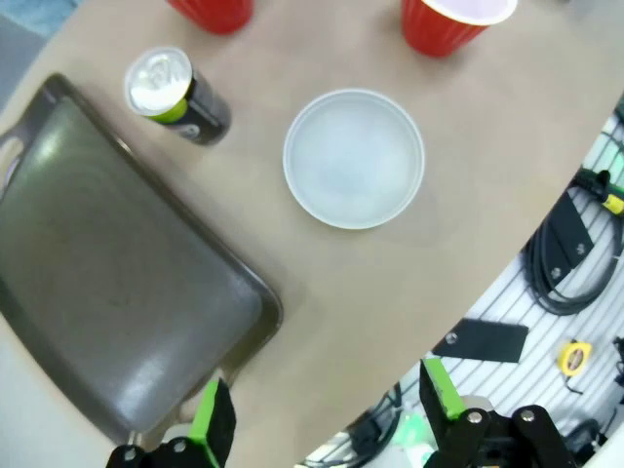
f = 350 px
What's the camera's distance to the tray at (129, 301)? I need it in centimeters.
about 30.4cm
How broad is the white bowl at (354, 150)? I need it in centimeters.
about 11.8cm
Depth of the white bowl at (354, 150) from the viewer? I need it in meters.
about 0.290m
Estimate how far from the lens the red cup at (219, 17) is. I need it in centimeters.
about 26.5cm
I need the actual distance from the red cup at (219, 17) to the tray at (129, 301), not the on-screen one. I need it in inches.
about 10.8in
